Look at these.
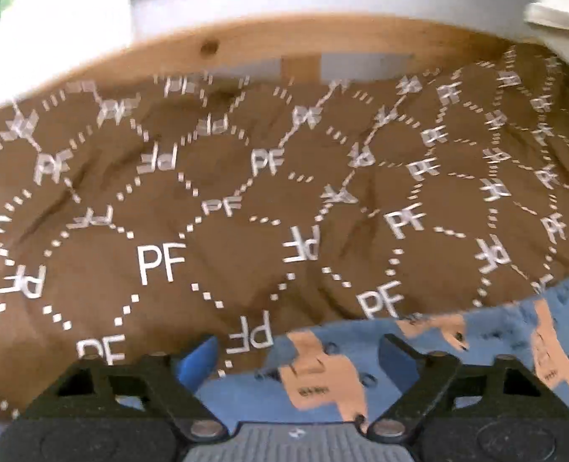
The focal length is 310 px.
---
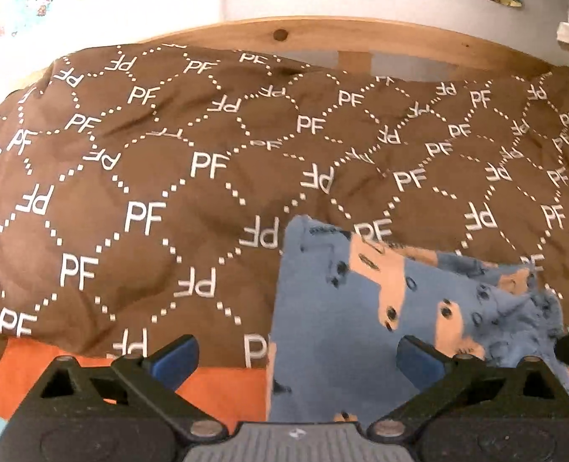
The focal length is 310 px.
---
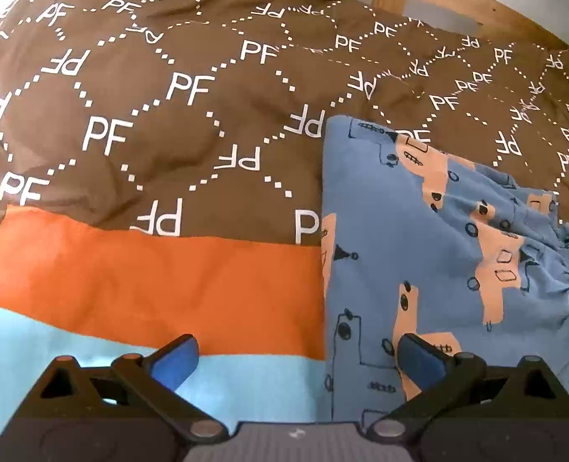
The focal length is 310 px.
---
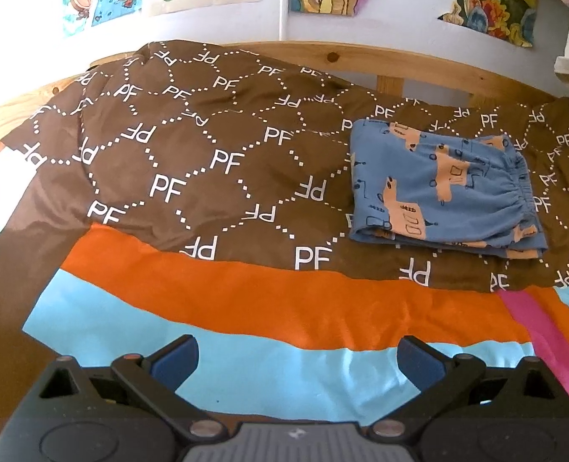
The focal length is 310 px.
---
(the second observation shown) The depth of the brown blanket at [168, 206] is 23.9cm.
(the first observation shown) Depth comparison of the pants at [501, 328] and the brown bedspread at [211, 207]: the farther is the brown bedspread.
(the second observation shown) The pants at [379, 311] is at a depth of 17.7cm.
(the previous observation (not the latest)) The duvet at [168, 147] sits 20.0cm from the camera.
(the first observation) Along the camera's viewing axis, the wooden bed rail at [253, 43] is 31.2cm out.
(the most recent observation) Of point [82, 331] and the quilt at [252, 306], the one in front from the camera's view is point [82, 331].
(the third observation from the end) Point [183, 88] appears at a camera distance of 30.6cm.
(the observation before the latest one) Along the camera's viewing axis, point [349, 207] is 17.8cm out.
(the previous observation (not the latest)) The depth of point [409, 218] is 17.1cm.
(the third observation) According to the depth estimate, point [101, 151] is 17.8cm from the camera.
